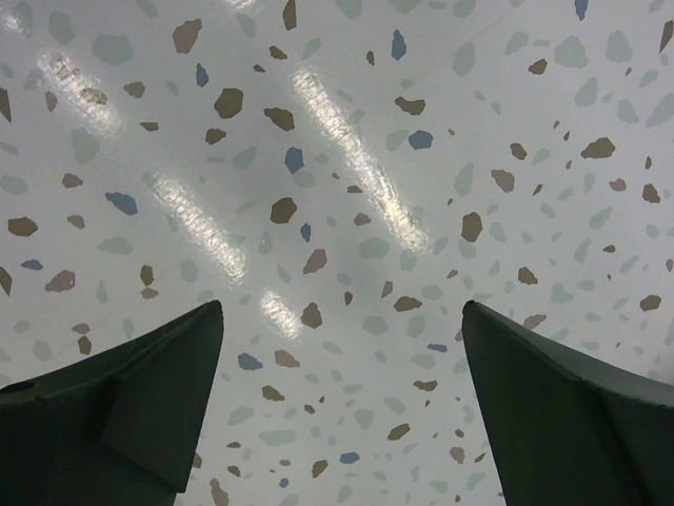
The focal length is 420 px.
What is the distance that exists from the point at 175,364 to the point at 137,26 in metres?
0.205

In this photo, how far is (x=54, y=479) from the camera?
66 millimetres

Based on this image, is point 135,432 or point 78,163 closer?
point 135,432

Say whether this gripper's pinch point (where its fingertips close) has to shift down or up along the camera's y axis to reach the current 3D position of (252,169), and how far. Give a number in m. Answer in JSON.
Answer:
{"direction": "up", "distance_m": 0.074}

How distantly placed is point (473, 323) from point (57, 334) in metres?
0.269

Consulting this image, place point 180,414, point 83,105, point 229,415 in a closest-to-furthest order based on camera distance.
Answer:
point 180,414
point 83,105
point 229,415

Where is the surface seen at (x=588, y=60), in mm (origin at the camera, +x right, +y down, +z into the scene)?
(156, -128, 263)

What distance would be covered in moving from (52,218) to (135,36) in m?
0.118

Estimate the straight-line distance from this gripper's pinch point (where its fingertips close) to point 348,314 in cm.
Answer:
14.8

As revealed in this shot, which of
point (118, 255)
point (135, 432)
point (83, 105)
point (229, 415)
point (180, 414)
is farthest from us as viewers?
point (229, 415)

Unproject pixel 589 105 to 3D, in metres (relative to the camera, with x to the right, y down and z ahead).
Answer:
(0.162, -0.102, 0.273)

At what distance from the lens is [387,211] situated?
276 mm

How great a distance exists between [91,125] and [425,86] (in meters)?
0.199

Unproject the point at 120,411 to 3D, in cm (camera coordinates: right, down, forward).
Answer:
(-4.4, 3.0, 8.1)

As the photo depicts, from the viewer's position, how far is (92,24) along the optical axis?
0.721 feet

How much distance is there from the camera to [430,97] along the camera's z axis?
0.257 m

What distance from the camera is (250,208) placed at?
0.861 feet

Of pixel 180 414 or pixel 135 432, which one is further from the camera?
pixel 180 414

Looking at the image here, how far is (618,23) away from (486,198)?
0.134 meters

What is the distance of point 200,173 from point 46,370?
0.566ft

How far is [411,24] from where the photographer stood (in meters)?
0.242

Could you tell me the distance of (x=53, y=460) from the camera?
0.208ft

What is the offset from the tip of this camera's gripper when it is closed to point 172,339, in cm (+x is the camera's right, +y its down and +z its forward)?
(-4.3, 0.3, -4.5)

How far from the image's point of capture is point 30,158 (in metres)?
0.236

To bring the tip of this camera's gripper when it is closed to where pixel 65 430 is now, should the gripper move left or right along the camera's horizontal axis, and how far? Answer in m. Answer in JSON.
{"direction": "left", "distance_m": 0.044}

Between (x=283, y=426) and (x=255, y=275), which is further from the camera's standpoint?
(x=283, y=426)

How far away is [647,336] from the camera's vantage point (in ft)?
1.125
